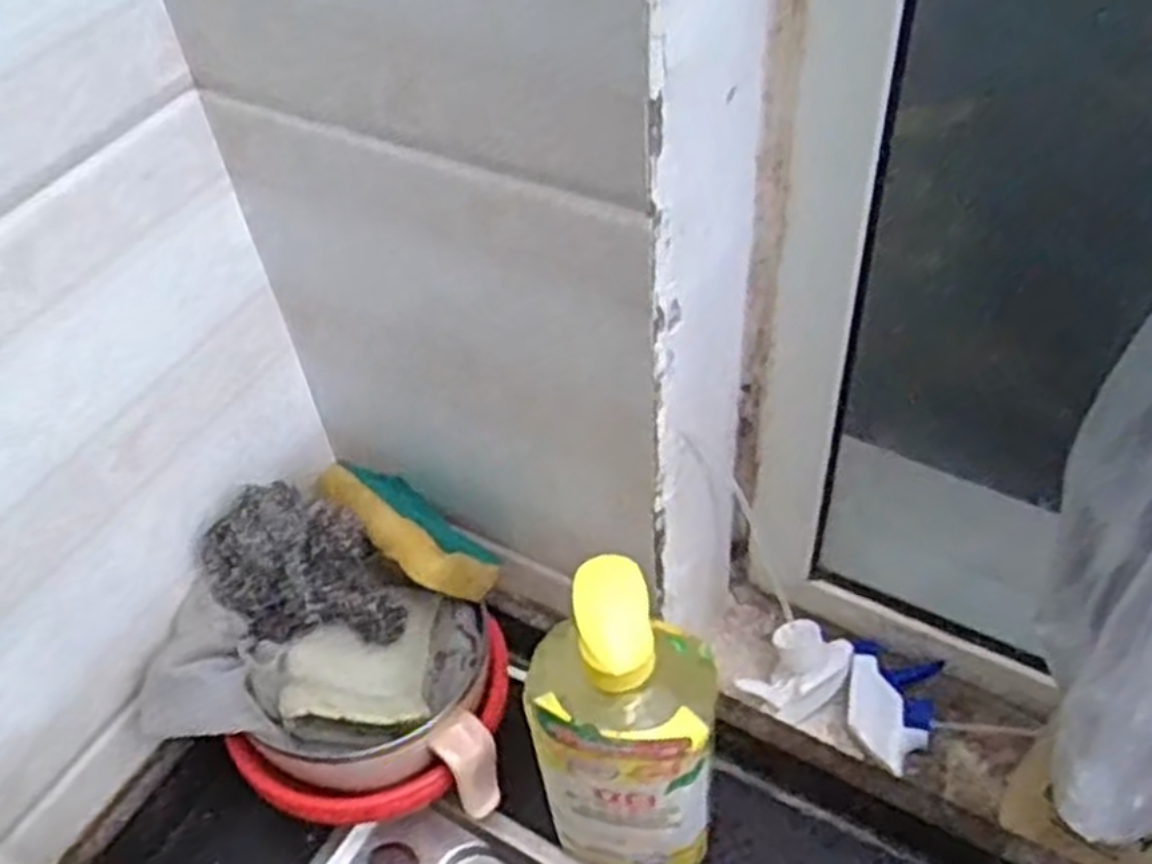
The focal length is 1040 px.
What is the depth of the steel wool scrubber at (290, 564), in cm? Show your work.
Edge pixels: (202, 573), (393, 574)
Real size ≈ 11.4 cm
Size in the image = √((393 - 202)² + (574 - 573)²) = 191 px
Depth = focal length × real size / size in the image = 1040 × 11.4 / 191 = 62.1 cm
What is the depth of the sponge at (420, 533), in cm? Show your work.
Edge pixels: (329, 466), (486, 596)
Real size ≈ 12.4 cm
Size in the image = √((486 - 329)² + (596 - 466)²) = 204 px
Depth = focal length × real size / size in the image = 1040 × 12.4 / 204 = 63.2 cm
